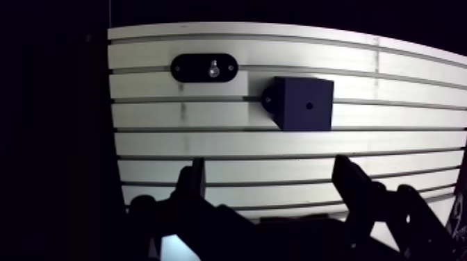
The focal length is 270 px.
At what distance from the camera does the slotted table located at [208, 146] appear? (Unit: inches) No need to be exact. 18 inches
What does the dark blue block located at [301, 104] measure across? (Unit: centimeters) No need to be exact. 7 centimeters
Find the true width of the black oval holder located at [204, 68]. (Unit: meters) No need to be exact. 0.04 meters
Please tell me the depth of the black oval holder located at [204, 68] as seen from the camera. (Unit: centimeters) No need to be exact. 40 centimeters
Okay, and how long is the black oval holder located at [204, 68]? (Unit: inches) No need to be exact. 4 inches
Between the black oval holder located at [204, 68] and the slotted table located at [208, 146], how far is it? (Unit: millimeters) 129 millimeters
